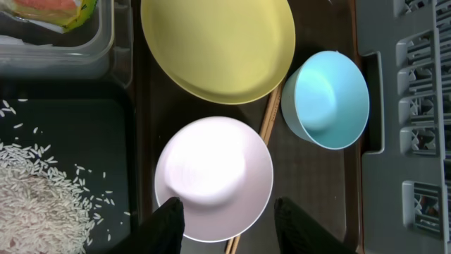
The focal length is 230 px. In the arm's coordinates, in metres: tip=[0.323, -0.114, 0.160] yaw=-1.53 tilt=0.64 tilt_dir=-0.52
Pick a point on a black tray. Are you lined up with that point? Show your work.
Black tray: at (80, 111)
Spot straight below the gripper: (171, 170)
Error right in the image ≈ -0.086 m
Error up in the image ≈ 0.056 m
Image right, in the arm's axes = (cos(yaw), sin(yaw)) = (cos(-1.53), sin(-1.53)) = (0.041, -0.999)
Image up, in the arm's axes = (-sin(yaw), cos(yaw)) = (0.999, 0.041)
Move = error right * image right + error up * image up = -0.086 * (0.041, -0.999) + 0.056 * (0.999, 0.041) = (0.052, 0.088) m
Target = tip + move = (0.323, -0.114) + (0.052, 0.088) = (0.375, -0.026) m
Length of the move = sqrt(0.052^2 + 0.088^2) = 0.102 m
Lined up (within 0.02 m)? 0.102 >= 0.02, so no
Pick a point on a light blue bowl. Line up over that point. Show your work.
Light blue bowl: at (325, 94)
Spot straight below the gripper: (171, 170)
Error right in the image ≈ 0.213 m
Error up in the image ≈ 0.100 m
Image right, in the arm's axes = (cos(yaw), sin(yaw)) = (cos(-1.53), sin(-1.53)) = (0.041, -0.999)
Image up, in the arm's axes = (-sin(yaw), cos(yaw)) = (0.999, 0.041)
Move = error right * image right + error up * image up = 0.213 * (0.041, -0.999) + 0.100 * (0.999, 0.041) = (0.109, -0.209) m
Target = tip + move = (0.323, -0.114) + (0.109, -0.209) = (0.432, -0.323) m
Length of the move = sqrt(0.109^2 + (-0.209)^2) = 0.236 m
Lined up before the move (within 0.02 m)? 0.236 >= 0.02, so no
